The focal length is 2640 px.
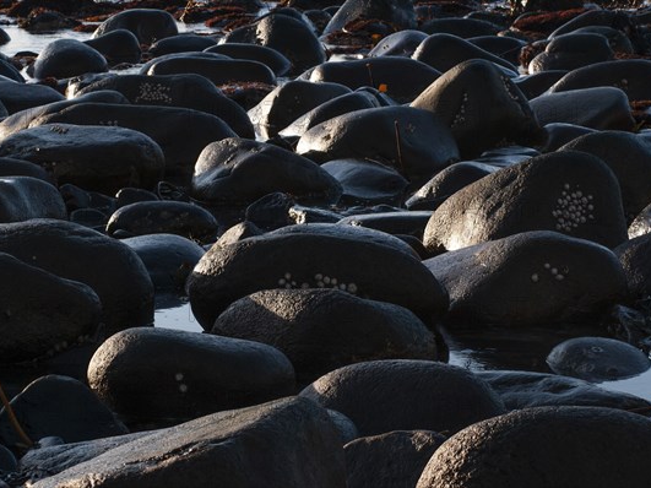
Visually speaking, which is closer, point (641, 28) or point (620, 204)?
point (620, 204)

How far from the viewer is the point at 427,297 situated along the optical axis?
1181 cm

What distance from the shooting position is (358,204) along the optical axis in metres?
17.5

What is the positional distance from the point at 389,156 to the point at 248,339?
8081 millimetres

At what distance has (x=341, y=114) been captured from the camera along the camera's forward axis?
2037 centimetres

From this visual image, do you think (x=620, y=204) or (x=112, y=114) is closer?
(x=620, y=204)

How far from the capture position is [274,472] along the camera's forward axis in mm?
6572

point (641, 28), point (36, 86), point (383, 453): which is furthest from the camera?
point (641, 28)

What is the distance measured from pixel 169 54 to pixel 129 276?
56.6 feet

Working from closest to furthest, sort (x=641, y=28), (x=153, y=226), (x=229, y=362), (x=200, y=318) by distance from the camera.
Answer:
(x=229, y=362) < (x=200, y=318) < (x=153, y=226) < (x=641, y=28)

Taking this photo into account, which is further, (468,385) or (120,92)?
(120,92)

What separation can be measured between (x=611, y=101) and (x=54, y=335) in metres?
10.6

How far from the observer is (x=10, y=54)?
114 ft

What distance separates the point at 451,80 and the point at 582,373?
9.14m

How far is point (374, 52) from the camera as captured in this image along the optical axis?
3222 cm

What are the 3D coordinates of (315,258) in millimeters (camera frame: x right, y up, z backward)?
(-44, -63, -11821)

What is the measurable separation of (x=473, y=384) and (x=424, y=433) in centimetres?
125

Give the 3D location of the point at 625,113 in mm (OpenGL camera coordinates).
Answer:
(2409, 1047, -21165)

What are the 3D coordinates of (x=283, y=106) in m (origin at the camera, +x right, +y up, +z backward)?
(-0.36, 1.18, -22.60)

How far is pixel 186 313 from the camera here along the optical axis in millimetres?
12714

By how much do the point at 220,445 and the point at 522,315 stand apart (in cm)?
579

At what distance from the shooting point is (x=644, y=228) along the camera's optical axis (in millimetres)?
14417

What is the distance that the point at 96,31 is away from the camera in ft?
122
